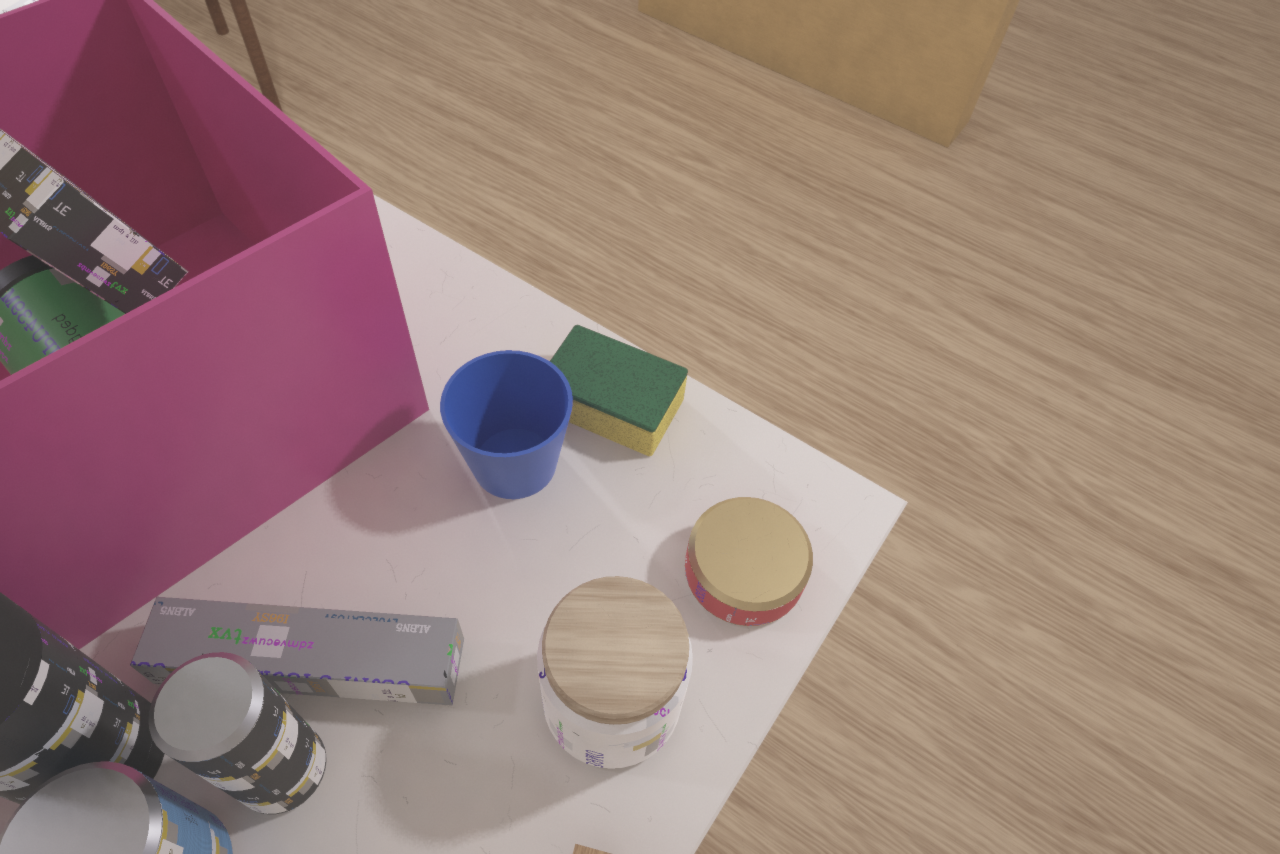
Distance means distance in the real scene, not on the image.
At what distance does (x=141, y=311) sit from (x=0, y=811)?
0.315m

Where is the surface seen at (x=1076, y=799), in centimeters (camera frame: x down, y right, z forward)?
(50.6, 59.3, 120.4)

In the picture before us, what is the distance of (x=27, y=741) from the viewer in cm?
42.2

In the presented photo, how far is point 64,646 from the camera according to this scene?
0.449 meters

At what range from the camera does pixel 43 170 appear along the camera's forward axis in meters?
0.454

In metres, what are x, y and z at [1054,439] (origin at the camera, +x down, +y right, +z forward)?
(0.022, 0.720, 1.538)

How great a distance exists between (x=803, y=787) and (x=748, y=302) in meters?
0.873

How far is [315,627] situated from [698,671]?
0.245m

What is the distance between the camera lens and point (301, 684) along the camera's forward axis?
0.545 m

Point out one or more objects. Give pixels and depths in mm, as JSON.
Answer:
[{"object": "cup", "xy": [508, 420], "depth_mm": 672}]

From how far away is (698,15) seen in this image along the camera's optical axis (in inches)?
83.24

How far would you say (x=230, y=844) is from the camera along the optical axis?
1.664 ft

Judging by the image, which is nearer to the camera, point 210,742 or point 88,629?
point 210,742

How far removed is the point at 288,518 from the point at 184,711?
222 millimetres

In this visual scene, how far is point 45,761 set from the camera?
44.1 cm

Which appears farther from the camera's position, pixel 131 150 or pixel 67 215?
pixel 131 150

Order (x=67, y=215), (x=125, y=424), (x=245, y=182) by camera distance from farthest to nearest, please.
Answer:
(x=245, y=182)
(x=125, y=424)
(x=67, y=215)

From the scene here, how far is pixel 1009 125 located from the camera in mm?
2026
